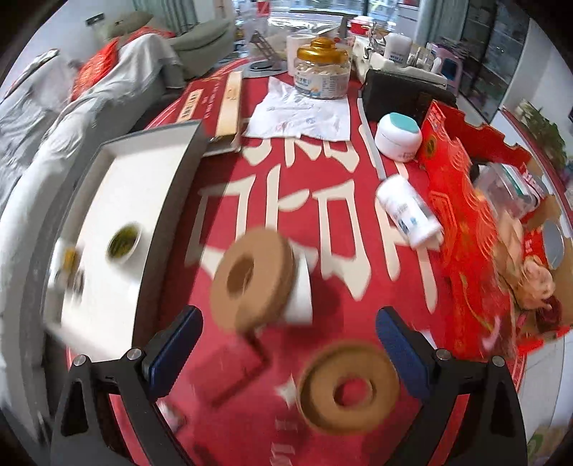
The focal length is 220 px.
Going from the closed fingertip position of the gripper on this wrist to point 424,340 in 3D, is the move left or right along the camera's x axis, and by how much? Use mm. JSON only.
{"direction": "right", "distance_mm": 55}

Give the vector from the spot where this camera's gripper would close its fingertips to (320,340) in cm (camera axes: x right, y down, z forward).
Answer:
(2.5, 4.3, 4.4)

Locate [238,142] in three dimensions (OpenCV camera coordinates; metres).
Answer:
(-0.068, -0.138, 0.269)

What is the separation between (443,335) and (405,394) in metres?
0.07

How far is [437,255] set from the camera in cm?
20.2

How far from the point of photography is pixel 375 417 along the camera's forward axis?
0.13 metres

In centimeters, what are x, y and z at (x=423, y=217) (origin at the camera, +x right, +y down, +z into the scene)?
(12.5, -2.7, 17.7)

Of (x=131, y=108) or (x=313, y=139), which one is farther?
(x=131, y=108)

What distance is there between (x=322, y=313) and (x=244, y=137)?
253 millimetres

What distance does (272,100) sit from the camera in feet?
1.05

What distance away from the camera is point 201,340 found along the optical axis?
0.17 m

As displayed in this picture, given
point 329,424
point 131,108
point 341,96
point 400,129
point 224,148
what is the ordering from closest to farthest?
1. point 329,424
2. point 400,129
3. point 224,148
4. point 341,96
5. point 131,108

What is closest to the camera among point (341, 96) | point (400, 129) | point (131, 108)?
point (400, 129)

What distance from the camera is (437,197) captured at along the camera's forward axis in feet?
0.68

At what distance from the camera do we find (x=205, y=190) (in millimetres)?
245

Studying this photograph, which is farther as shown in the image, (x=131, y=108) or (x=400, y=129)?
(x=131, y=108)

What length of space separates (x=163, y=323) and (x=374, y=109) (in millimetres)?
384

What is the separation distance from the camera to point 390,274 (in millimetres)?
195

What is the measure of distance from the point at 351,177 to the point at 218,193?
0.513 feet

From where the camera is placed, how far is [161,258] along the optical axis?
0.598 ft

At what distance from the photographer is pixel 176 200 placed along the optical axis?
19.8cm

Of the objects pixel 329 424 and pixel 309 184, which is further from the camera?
pixel 309 184

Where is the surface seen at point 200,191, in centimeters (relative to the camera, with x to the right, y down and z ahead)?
(-10.6, -6.4, 24.4)

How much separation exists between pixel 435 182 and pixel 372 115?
0.486 ft

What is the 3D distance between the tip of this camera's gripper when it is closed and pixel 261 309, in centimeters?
1.8

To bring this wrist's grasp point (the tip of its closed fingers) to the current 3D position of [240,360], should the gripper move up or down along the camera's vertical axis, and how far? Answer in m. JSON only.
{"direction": "down", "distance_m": 0.056}

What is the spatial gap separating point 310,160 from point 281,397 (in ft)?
0.84
